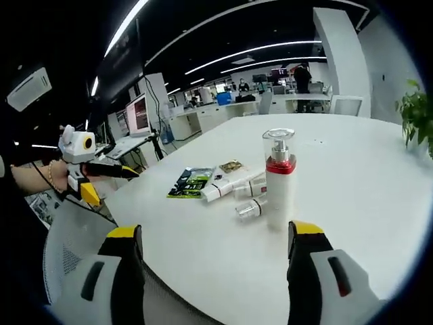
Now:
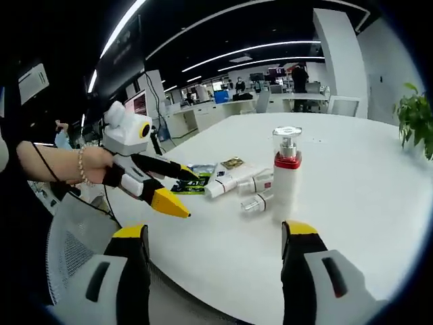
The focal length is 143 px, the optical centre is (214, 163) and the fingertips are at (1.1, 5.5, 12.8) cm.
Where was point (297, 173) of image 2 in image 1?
[291, 178]
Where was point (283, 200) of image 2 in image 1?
[277, 205]
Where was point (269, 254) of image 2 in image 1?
[265, 260]
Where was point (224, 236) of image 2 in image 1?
[218, 241]
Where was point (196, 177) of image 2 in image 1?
[194, 181]
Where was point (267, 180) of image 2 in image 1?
[264, 184]
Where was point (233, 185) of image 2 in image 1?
[229, 189]
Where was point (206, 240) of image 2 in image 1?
[201, 244]
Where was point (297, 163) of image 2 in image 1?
[290, 167]
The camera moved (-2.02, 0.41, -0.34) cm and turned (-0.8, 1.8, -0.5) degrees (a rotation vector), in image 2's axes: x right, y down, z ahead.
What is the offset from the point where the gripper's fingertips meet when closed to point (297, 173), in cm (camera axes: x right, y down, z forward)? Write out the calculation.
In image 1: (291, 178)
Lens distortion: too large to triangulate
Estimated depth ≈ 17.2 cm
Right of the camera ≈ 11.3 cm
Down from the camera ≈ 1.5 cm
From the fingertips = (right, down, depth) - fingertips = (11.3, 1.5, 17.2) - (1.1, 5.5, 12.8) = (10.2, -4.0, 4.4) cm
Would the fingertips close on that exact spot? no
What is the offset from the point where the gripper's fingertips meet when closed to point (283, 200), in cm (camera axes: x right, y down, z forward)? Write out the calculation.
In image 1: (277, 205)
Lens distortion: too large to triangulate
Estimated depth ≈ 20.1 cm
Right of the camera ≈ 10.7 cm
Down from the camera ≈ 5.8 cm
From the fingertips = (right, down, depth) - fingertips = (10.7, 5.8, 20.1) - (1.1, 5.5, 12.8) = (9.6, 0.3, 7.3) cm
Would the fingertips close on that exact spot? no
